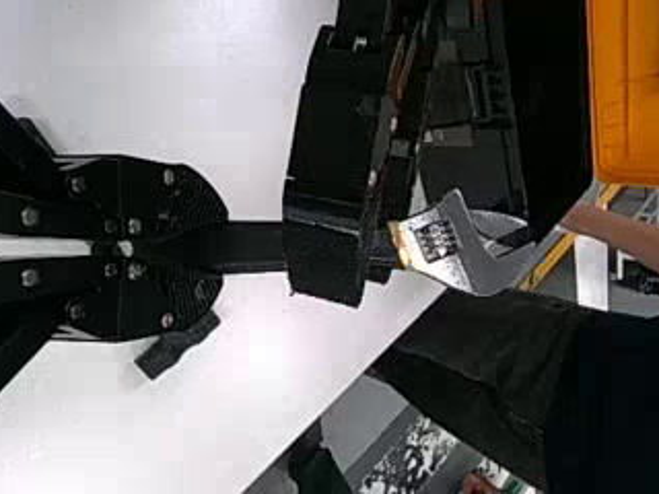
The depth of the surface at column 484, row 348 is 76 cm.
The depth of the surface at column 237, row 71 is 38 cm.
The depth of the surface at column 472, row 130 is 45 cm.
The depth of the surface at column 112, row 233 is 16 cm.
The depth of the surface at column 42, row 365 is 33 cm.
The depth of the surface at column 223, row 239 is 20 cm.
